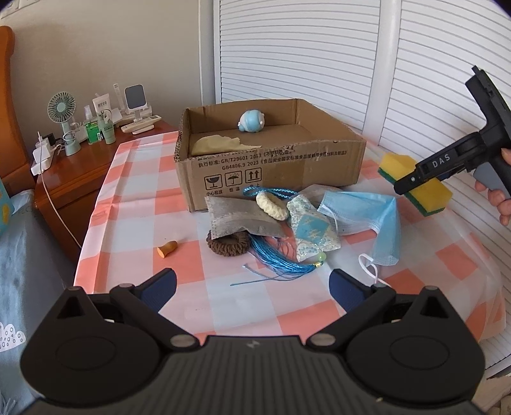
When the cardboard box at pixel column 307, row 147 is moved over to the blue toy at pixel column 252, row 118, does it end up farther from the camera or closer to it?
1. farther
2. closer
1
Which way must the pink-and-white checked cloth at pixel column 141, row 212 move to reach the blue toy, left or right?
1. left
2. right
2
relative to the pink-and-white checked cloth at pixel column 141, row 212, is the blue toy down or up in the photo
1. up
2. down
1
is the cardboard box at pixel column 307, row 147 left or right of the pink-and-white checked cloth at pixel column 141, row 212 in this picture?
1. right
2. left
1
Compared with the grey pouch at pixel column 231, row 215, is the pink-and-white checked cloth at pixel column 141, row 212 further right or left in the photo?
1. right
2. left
2
